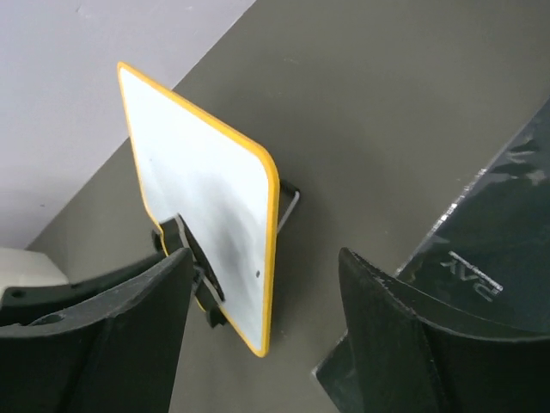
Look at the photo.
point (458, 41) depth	303mm
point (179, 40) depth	527mm
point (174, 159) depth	330mm
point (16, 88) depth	512mm
